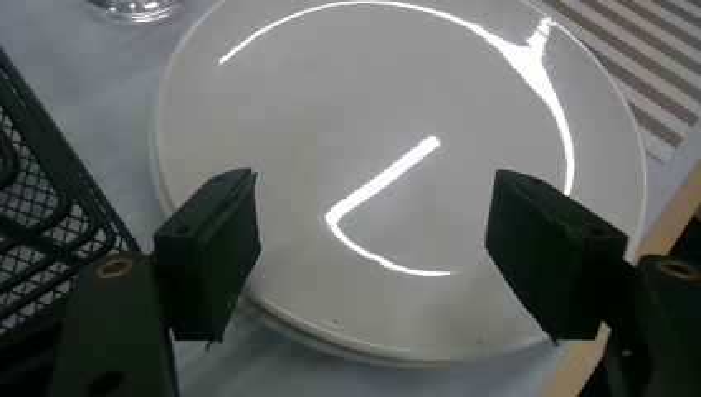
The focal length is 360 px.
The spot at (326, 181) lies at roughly 15.2 cm from the camera.
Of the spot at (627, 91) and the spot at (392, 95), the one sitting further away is the spot at (627, 91).
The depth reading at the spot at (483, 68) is 18.8 cm.
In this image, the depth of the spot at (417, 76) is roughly 18.2 cm.
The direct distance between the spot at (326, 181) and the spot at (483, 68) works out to 10.7 cm.
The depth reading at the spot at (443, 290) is 13.4 cm.
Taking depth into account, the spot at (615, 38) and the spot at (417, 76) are 14.3 cm apart.
